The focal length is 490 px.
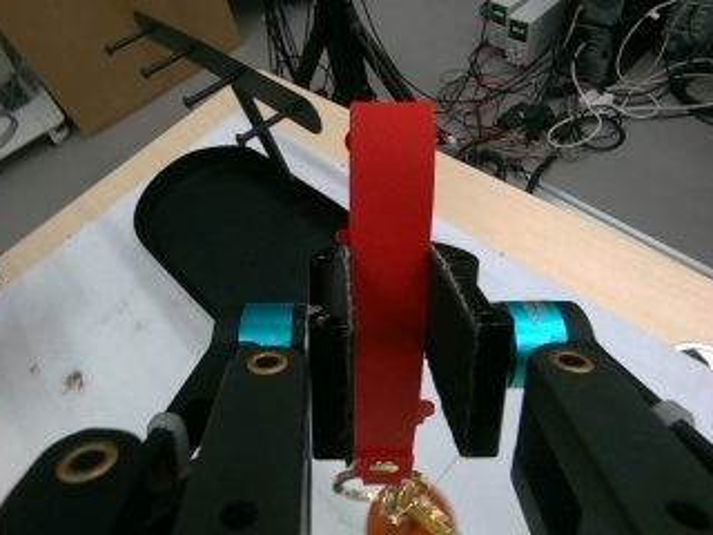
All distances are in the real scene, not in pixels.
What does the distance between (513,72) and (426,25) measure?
0.468 meters

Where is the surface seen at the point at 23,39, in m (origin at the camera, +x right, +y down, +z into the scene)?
(-1.091, -0.749, 1.532)

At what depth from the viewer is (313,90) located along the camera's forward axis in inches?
65.40

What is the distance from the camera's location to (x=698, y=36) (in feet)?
4.387

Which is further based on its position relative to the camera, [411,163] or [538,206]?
[538,206]

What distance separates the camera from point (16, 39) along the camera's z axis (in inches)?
59.88

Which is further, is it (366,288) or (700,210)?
(700,210)

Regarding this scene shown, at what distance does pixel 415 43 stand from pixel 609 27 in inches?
27.29

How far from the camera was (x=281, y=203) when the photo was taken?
1.665 ft

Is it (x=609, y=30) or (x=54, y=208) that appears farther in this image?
(x=54, y=208)

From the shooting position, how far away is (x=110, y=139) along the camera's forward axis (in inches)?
70.45

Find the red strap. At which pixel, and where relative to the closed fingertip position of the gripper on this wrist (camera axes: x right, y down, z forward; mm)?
(386, 257), offset (1, -8, -14)

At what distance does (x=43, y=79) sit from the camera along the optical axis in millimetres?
1628

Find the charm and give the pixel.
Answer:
[406,502]

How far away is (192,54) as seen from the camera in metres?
0.368

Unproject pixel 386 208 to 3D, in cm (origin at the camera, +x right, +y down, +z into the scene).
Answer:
(0.6, -1.2, 9.7)

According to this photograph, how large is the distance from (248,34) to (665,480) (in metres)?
2.296

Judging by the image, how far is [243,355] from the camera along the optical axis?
0.229 ft

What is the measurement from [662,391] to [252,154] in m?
0.428
